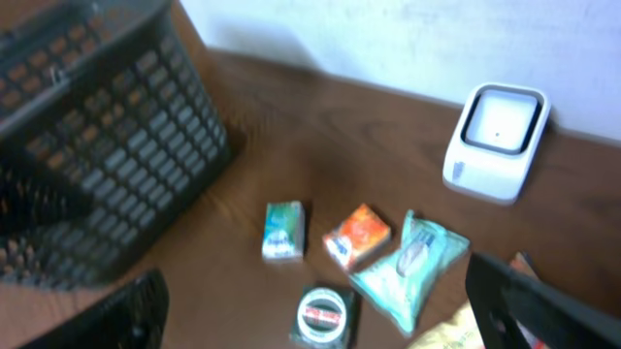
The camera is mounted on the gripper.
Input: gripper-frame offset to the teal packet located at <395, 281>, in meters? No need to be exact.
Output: right 0.09 meters / down 0.18 meters / forward 0.19 meters
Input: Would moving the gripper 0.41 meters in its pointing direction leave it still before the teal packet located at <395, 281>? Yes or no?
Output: no
